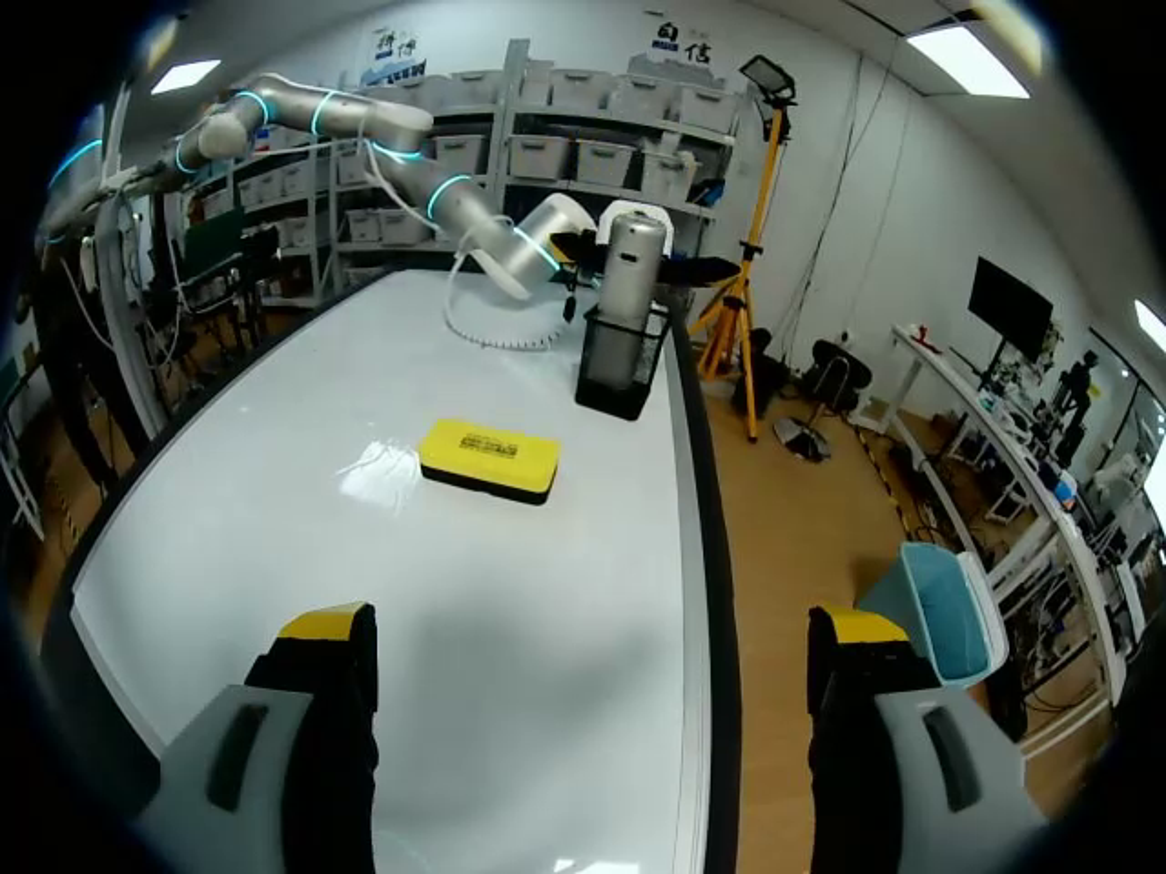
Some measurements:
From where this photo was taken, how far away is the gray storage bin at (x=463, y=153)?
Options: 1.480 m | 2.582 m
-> 1.480 m
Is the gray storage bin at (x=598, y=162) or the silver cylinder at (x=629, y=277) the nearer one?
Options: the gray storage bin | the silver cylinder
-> the silver cylinder
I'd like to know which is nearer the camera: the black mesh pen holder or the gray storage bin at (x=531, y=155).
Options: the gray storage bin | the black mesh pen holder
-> the black mesh pen holder
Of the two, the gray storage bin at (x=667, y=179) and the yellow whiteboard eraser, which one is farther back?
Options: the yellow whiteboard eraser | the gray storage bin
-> the gray storage bin
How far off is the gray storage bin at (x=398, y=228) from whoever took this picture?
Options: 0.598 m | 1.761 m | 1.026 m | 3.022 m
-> 1.761 m
